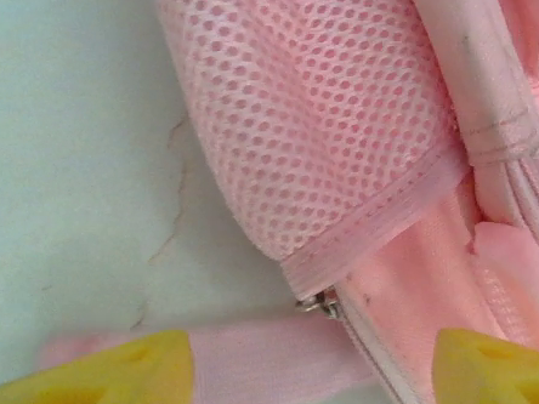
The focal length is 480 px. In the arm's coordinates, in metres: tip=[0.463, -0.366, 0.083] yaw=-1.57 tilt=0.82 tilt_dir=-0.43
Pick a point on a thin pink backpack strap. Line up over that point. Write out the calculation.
Thin pink backpack strap: pixel (257, 368)
Going straight down, the gripper lands at: (240, 335)
Gap right in the picture: about 0.006 m
Gap up in the picture: about -0.010 m
Picture right, in the arm's axes = (cos(yaw), sin(yaw)) = (cos(-1.57), sin(-1.57)) = (0.001, -1.000)
Picture up, in the arm's axes = (-sin(yaw), cos(yaw)) = (1.000, 0.001)
Move = gap right * picture right + gap up * picture up = 0.006 * (0.001, -1.000) + (-0.010) * (1.000, 0.001) = (-0.010, -0.006) m
New position = tip + move = (0.463, -0.366) + (-0.010, -0.006) = (0.453, -0.372) m
Distance to move = sqrt((-0.010)^2 + (-0.006)^2) = 0.012 m
Lined up to begin with (within 0.02 m)? 0.012 < 0.02, so yes
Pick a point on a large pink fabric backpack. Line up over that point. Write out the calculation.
Large pink fabric backpack: pixel (435, 77)
Going straight down, the gripper lands at: (240, 335)
Gap right in the picture: about 0.026 m
Gap up in the picture: about 0.058 m
Picture right, in the arm's axes = (cos(yaw), sin(yaw)) = (cos(-1.57), sin(-1.57)) = (0.001, -1.000)
Picture up, in the arm's axes = (-sin(yaw), cos(yaw)) = (1.000, 0.001)
Move = gap right * picture right + gap up * picture up = 0.026 * (0.001, -1.000) + 0.058 * (1.000, 0.001) = (0.058, -0.026) m
New position = tip + move = (0.463, -0.366) + (0.058, -0.026) = (0.521, -0.392) m
Distance to move = sqrt(0.058^2 + (-0.026)^2) = 0.064 m
Lined up to begin with (within 0.02 m)? 0.064 >= 0.02, so no
